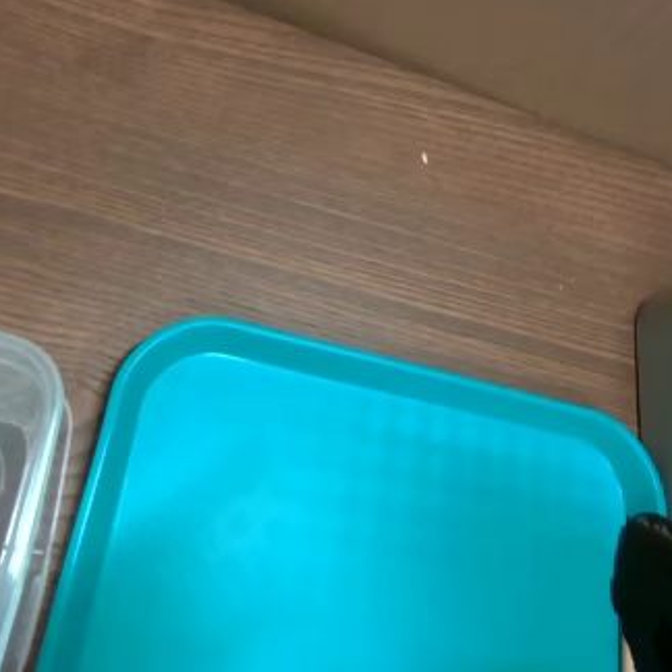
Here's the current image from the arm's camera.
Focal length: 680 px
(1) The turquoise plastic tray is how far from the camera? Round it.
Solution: 32 cm.
